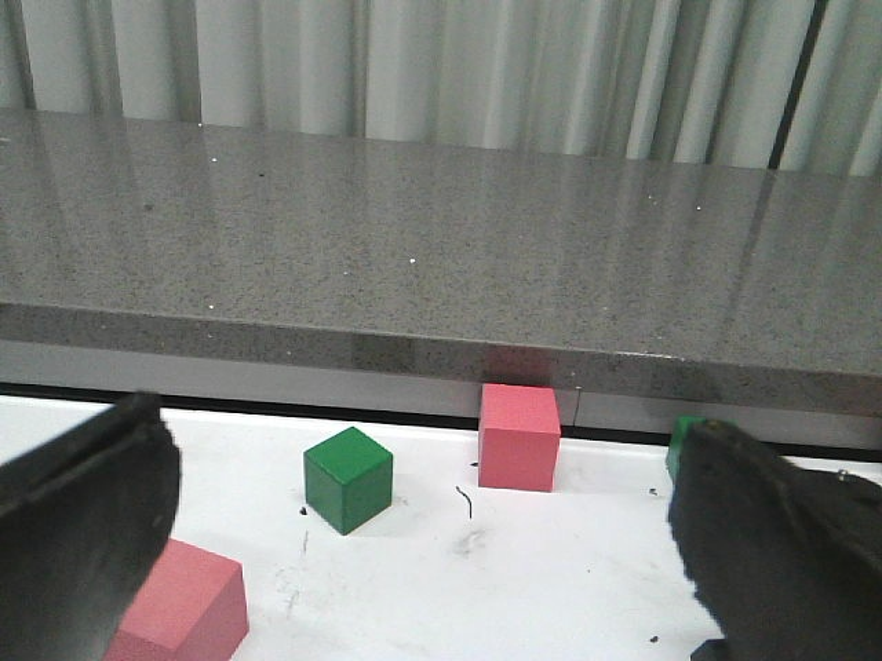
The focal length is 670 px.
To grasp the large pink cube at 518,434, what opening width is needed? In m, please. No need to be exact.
Around 0.06 m, I'd say.
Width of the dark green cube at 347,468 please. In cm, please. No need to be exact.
That'd be about 7 cm.
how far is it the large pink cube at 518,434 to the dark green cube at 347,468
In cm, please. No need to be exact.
Approximately 13 cm.
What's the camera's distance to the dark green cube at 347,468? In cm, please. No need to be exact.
Somewhere near 48 cm.
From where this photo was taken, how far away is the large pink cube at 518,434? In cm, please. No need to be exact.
51 cm, roughly.
